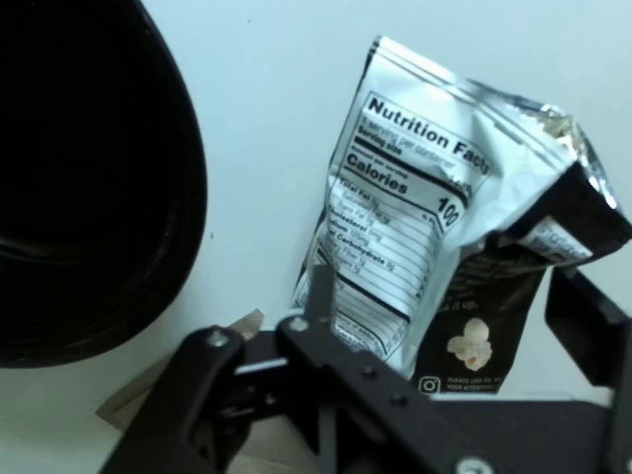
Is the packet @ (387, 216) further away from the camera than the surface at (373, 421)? yep
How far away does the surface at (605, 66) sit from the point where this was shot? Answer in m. 0.180 metres
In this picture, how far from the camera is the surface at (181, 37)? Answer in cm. 19.0 centimetres
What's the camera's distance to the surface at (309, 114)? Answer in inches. 7.9 inches
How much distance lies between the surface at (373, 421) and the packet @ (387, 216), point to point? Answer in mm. 102 millimetres
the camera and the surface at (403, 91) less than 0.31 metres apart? yep
